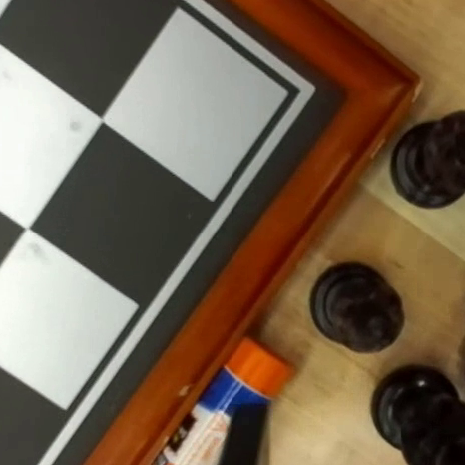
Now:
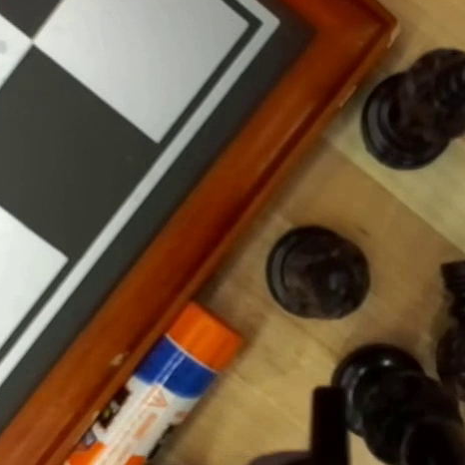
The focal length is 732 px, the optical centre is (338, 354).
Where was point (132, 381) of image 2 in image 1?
[196, 409]
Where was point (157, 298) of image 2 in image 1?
[216, 336]
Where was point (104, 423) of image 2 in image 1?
[174, 447]
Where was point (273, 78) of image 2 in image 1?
[312, 137]
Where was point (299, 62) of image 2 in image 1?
[334, 121]
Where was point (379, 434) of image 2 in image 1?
[417, 450]
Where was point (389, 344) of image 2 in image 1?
[423, 365]
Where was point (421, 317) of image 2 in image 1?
[451, 339]
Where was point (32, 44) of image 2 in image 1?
[102, 122]
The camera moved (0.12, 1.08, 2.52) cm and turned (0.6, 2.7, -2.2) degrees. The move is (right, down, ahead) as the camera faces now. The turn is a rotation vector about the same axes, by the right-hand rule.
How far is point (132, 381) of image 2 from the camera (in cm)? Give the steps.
Same point in image 1: (196, 409)
Lens distortion: small
Without the rotation = (196, 409) rotated by (-0.6, -2.7, 2.2) degrees = (158, 411)
Parallax in y = 411 - 381 = 30 px
Pixels from centre = 411 - 354 = 57 px
Depth = (focal length * move down - pixels from centre * move ahead) / parallax = (732 * 1.08 - 57 * 2.52) / 30 = (790.56 - 143.64) / 30 = 646.92 / 30 = 21.6 cm
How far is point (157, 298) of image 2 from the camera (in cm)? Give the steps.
Same point in image 1: (216, 336)
Lens distortion: small
Without the rotation = (216, 336) rotated by (-0.6, -2.7, 2.2) degrees = (181, 338)
Parallax in y = 338 - 298 = 40 px
Pixels from centre = 338 - 354 = -16 px
Depth = (focal length * move down - pixels from centre * move ahead) / parallax = (732 * 1.08 - (-16) * 2.52) / 40 = (790.56 - (-40.32)) / 40 = 830.88 / 40 = 20.8 cm
